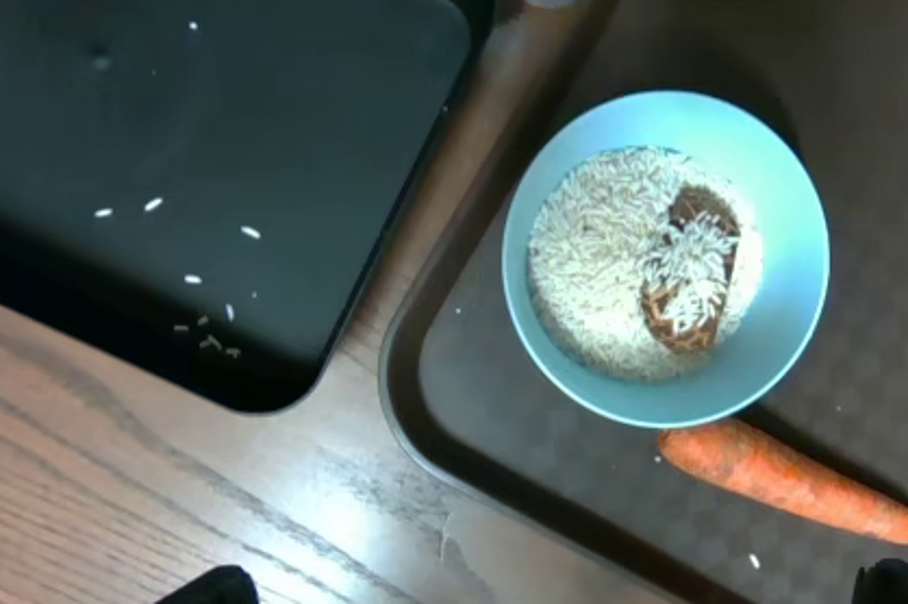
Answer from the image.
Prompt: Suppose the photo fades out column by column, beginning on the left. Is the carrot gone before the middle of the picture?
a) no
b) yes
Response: a

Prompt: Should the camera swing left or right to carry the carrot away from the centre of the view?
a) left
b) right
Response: a

